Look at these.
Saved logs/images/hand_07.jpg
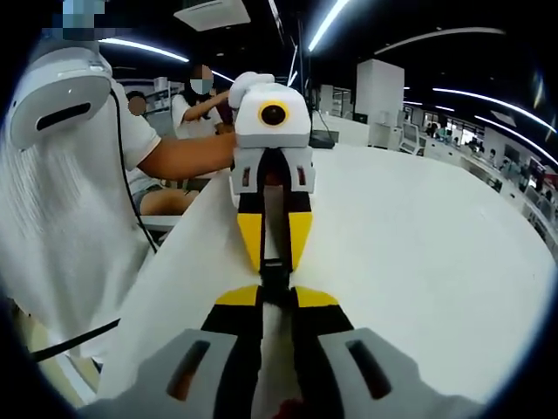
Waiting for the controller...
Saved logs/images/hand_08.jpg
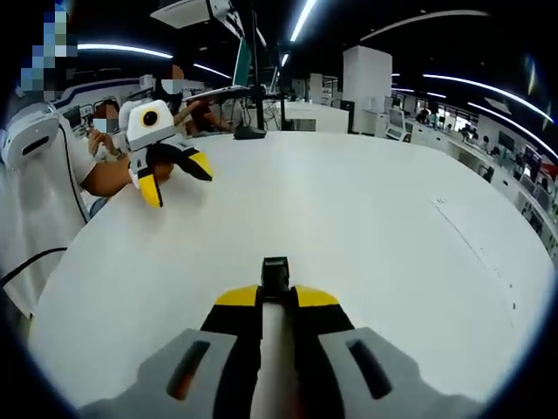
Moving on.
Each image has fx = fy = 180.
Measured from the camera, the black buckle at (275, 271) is 0.14 meters away.
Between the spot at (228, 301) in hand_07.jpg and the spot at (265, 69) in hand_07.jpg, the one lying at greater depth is the spot at (265, 69) in hand_07.jpg.
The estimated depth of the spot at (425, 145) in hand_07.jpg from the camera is 2.18 meters.
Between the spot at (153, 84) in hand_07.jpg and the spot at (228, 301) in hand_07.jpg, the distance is 6.77 meters.
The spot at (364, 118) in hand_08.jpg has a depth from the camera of 3.74 meters.
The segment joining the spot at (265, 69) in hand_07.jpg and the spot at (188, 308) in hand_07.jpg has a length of 5.91 meters.
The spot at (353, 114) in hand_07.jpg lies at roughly 4.33 meters from the camera.
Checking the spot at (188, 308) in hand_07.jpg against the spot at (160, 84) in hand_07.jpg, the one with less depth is the spot at (188, 308) in hand_07.jpg.
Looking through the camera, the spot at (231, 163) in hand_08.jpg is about 0.37 meters away.
